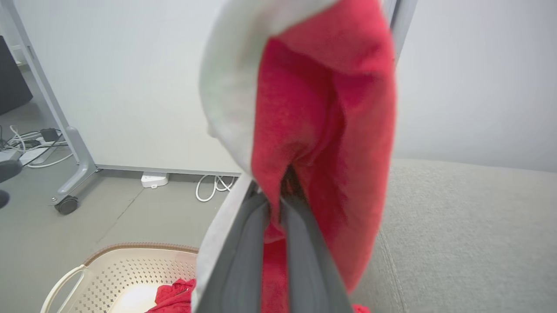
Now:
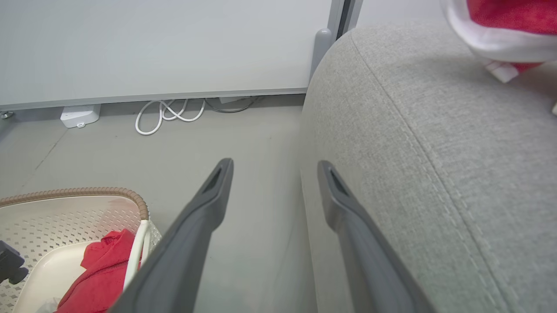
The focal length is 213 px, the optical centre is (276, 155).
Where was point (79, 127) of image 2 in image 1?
[152, 188]
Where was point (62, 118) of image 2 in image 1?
[142, 180]
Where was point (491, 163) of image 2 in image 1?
[416, 273]
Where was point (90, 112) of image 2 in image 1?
[164, 177]
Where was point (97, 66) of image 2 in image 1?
[182, 150]
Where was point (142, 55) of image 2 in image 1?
[214, 147]
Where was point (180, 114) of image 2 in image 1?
[229, 187]
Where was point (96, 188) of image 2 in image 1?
[181, 246]
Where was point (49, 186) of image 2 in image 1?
[126, 234]
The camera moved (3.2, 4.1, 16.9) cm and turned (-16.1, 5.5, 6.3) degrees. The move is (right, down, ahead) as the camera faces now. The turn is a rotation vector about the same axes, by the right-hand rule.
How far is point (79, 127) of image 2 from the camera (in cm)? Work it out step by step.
In image 1: (152, 188)
Lens distortion: too large to triangulate
Depth ≈ 60.2 cm
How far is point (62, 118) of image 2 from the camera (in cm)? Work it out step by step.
In image 1: (142, 180)
Lens distortion: too large to triangulate
Depth ≈ 58.7 cm
